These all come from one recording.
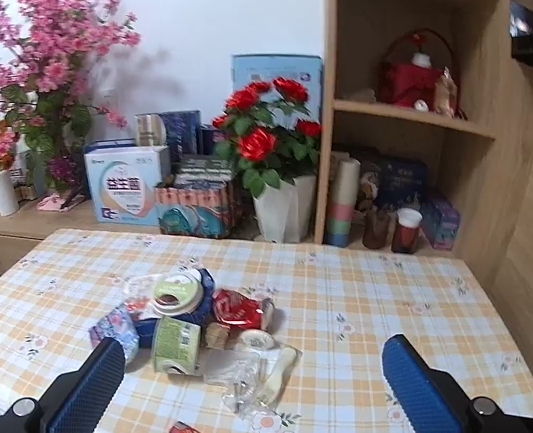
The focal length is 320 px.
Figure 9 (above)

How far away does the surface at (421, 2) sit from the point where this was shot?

Depth: 28.4 inches.

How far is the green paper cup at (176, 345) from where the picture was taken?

It's 14.7 inches away.

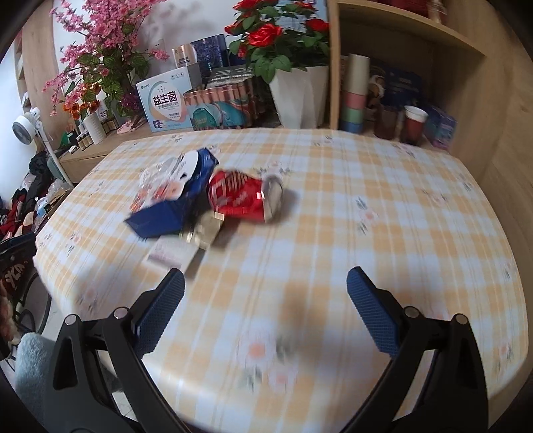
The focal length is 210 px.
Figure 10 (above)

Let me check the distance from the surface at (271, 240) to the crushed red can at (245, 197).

Looks like 2.6 inches.

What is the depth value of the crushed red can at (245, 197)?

The crushed red can at (245, 197) sits about 10.5 inches away.

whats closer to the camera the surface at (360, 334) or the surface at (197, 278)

It looks like the surface at (360, 334) is nearer.

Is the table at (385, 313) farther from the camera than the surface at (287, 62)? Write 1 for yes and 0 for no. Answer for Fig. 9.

0

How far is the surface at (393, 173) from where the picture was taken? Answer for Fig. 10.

The depth is 13.5 inches.

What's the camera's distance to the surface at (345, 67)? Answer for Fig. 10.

About 15.0 inches.

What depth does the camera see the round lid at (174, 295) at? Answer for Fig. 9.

The round lid at (174, 295) sits about 19.2 inches away.

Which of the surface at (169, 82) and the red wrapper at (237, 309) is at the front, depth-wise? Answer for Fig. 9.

It looks like the red wrapper at (237, 309) is nearer.

